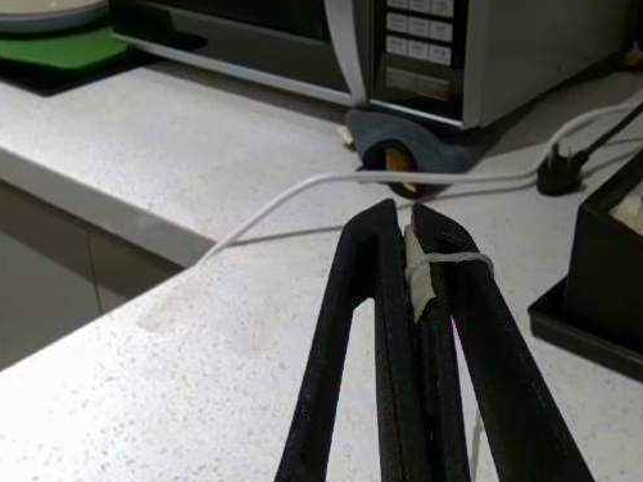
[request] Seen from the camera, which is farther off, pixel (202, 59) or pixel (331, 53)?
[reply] Pixel (202, 59).
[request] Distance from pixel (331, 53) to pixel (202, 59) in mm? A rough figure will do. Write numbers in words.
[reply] One hundred eighty-three millimetres.
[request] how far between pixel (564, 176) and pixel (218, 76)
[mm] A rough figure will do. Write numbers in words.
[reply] Four hundred twenty-nine millimetres.
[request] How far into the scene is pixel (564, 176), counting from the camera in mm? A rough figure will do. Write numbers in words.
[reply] Six hundred sixty-nine millimetres.
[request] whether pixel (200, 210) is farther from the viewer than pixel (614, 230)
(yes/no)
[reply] Yes.
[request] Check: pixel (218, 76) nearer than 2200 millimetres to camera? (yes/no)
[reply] Yes.
